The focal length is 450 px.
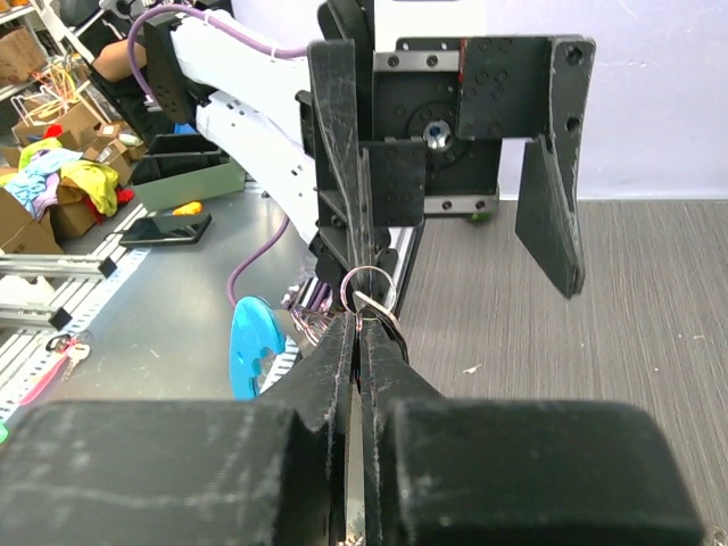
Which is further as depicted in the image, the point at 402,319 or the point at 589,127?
the point at 589,127

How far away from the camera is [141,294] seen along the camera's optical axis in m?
0.708

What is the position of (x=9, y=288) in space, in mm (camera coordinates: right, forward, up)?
(-635, 786, -28)

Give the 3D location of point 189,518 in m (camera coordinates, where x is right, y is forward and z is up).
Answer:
(-0.012, 0.030, -0.016)

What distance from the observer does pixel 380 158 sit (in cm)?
24.1

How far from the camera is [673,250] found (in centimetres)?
56.2

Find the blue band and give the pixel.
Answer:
(253, 347)

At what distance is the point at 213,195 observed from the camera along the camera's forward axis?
0.860 meters

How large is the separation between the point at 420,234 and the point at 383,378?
0.601m

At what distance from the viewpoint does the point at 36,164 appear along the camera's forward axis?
2.372 metres

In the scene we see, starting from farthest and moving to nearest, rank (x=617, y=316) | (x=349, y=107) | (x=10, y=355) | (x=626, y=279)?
1. (x=10, y=355)
2. (x=626, y=279)
3. (x=617, y=316)
4. (x=349, y=107)

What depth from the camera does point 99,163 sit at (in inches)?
98.48

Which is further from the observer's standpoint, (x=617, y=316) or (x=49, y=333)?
(x=49, y=333)

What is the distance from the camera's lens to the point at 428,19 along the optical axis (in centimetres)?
61.2

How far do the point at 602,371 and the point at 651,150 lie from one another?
38.3cm

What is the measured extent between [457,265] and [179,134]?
0.614 metres

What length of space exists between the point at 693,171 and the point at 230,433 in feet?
2.677

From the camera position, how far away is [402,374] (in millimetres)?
92
